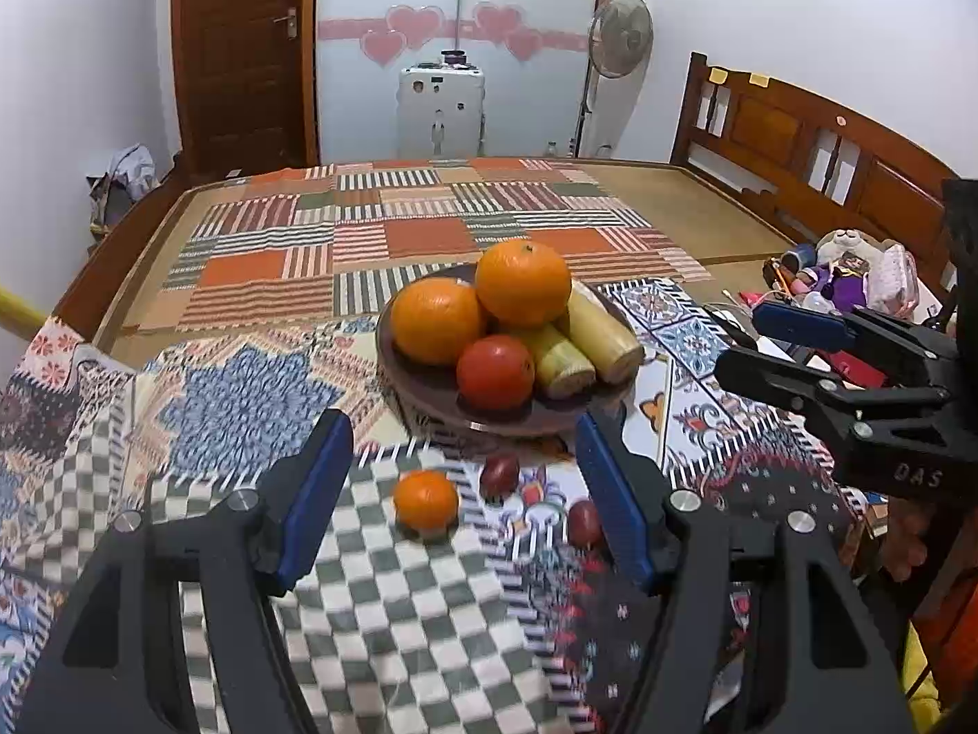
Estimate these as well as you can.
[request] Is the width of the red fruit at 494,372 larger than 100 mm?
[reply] No.
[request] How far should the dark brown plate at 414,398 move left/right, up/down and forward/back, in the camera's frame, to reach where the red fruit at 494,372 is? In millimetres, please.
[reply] right by 49, up by 18, back by 10
